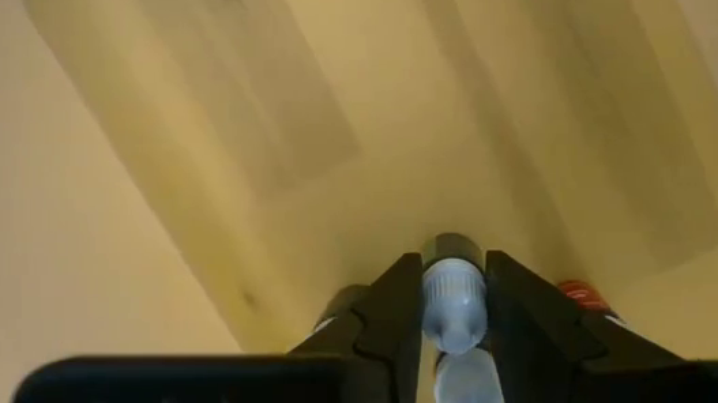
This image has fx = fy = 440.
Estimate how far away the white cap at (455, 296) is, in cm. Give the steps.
True size ≈ 2.0 cm
Edge pixels: (455, 259), (455, 353)
Apparent size = 353 − 259 = 94 px
Distance = focal length × true size / apparent size = 440 × 2.0 / 94 = 9.4 cm
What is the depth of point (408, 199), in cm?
13.5
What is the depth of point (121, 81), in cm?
13.4
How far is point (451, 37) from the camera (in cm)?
12.7
